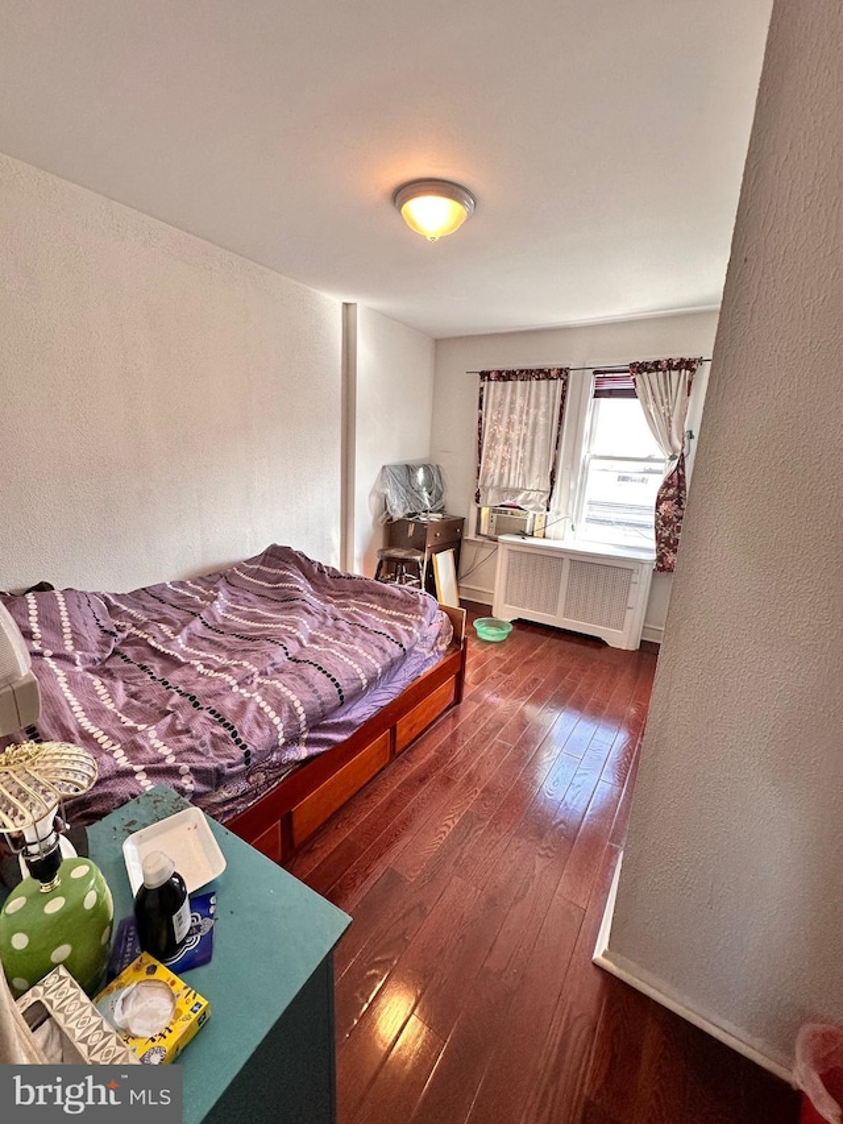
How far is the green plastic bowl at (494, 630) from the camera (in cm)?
356.4
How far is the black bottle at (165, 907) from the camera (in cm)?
66.2
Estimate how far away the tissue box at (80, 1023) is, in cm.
53.7
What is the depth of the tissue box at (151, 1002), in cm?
59.9
